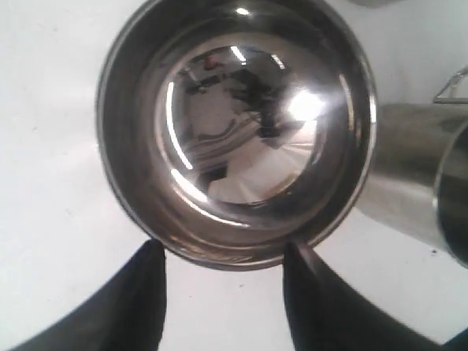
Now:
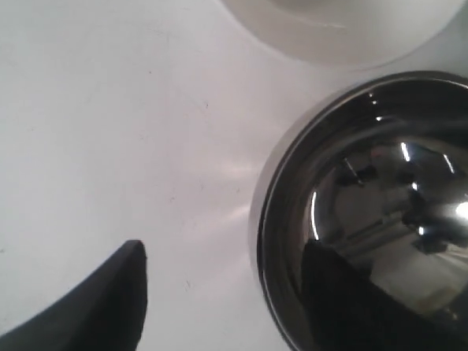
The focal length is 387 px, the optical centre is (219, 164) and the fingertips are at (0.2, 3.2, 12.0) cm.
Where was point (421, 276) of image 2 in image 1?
[271, 168]
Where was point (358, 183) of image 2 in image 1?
[200, 90]
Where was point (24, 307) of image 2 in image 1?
out of view
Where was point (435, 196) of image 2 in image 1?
[271, 92]
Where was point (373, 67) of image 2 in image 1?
out of view
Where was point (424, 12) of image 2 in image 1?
out of view
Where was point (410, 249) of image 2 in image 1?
[262, 146]
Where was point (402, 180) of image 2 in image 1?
[242, 81]
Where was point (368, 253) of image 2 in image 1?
[225, 154]
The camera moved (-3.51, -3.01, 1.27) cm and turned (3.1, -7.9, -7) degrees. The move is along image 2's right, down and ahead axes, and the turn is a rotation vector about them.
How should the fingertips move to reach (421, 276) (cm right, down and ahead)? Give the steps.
In image 1: (271, 168)
Lens distortion: small
Without the rotation = (271, 168) rotated by (-3.1, 7.9, 7) degrees = (325, 199)
Disparity in x = 325 - 421 = -96 px
Pixels from centre = 325 - 219 = 106 px
Depth = (focal length · move right - pixels from centre · move ahead) / disparity = (387 · (-3.51) - 106 · 1.27) / (-96) = (-1358.37 - 134.62) / (-96) = -1492.99 / (-96) = 15.6 cm
Right of the camera = (x - centre x) · depth / focal length = (421 - 219) · 15.6 / 387 = 8.1 cm
Down from the camera = (y - centre y) · depth / focal length = (276 - 164) · 15.6 / 387 = 4.5 cm
From the fingertips = (right, down, depth) - fingertips = (8.1, 4.5, 15.6) - (0.2, 3.2, 12.0) = (7.9, 1.3, 3.6) cm
If I closed now, would that point be between the fingertips? no
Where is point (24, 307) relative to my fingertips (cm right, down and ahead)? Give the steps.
In image 1: out of view, so can't triangulate
Depth by eye ≈ 18.4 cm
Right of the camera ≈ -9.1 cm
Down from the camera ≈ 6.7 cm
From the fingertips = (right, down, depth) - fingertips = (-9.1, 6.7, 18.4) - (0.2, 3.2, 12.0) = (-9.3, 3.5, 6.4) cm
If I closed now, would that point be between the fingertips? no
